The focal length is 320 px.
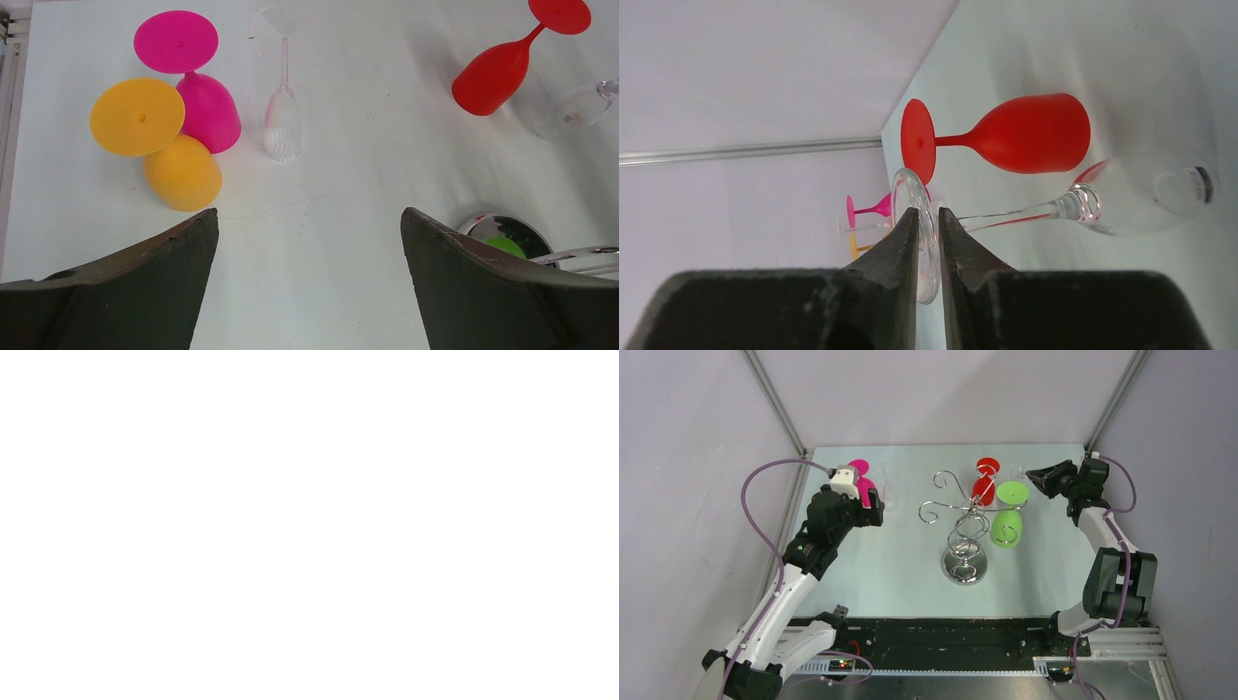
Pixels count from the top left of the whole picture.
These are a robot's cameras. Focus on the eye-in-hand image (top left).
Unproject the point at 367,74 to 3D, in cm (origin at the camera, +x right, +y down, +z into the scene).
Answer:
(8.8, -16.3, 50.3)

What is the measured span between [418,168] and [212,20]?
40.4 cm

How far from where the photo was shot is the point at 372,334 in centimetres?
36.8

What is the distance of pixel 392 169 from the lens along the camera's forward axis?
44.7 centimetres

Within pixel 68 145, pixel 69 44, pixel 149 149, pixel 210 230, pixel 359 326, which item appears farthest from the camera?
pixel 69 44

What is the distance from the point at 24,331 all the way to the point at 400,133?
46.3cm

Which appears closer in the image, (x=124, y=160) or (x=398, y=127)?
(x=124, y=160)

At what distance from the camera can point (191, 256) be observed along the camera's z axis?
0.376ft

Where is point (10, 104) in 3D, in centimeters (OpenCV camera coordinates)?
(-43.7, -10.3, 45.2)

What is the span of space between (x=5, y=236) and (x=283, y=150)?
1.127 feet

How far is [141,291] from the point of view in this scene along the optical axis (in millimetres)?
82

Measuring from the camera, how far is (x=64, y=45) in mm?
467

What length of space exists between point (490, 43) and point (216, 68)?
1.565 feet

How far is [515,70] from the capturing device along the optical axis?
421 mm

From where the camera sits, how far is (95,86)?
0.45 m

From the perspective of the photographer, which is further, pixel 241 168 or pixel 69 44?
pixel 69 44

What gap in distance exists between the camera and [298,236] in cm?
40.2
